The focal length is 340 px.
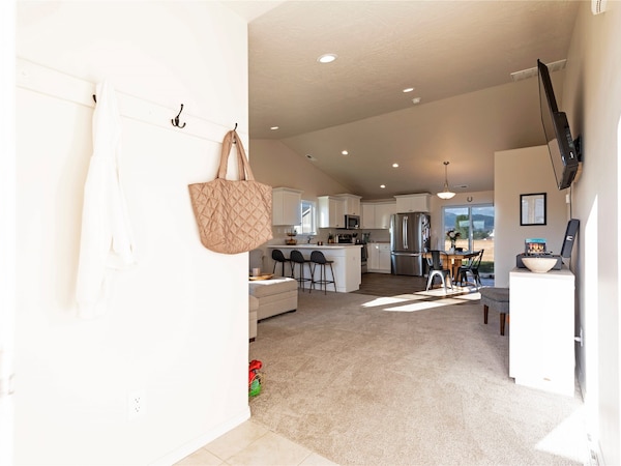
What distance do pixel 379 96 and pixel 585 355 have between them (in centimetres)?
355

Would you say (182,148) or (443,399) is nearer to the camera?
(182,148)

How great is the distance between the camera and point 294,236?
8065mm

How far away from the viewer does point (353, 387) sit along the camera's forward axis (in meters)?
2.54

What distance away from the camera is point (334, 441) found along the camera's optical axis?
6.25 ft

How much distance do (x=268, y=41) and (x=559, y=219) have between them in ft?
16.6

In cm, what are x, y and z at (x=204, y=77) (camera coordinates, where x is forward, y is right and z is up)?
(192, -61, 89)

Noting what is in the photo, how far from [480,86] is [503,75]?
0.40 m

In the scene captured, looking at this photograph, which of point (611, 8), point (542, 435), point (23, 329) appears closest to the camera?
point (23, 329)

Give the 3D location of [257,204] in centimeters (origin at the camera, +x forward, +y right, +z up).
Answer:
(201, -32, 17)

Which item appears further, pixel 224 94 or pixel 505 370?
pixel 505 370

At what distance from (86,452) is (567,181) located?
11.8 feet

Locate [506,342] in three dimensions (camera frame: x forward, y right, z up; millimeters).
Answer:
(3537, 2028, -1130)

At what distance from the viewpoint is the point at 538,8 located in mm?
2659

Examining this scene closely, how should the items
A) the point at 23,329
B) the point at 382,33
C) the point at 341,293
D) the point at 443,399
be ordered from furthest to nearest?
the point at 341,293, the point at 382,33, the point at 443,399, the point at 23,329

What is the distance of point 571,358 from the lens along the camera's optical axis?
7.96 feet

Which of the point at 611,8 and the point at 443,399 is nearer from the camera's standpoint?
the point at 611,8

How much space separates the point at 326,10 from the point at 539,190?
473cm

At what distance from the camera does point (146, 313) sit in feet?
5.40

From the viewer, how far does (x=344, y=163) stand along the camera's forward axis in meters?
8.42

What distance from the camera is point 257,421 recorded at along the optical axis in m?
2.10

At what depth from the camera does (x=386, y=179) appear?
9.03 m

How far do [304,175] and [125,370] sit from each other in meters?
7.25
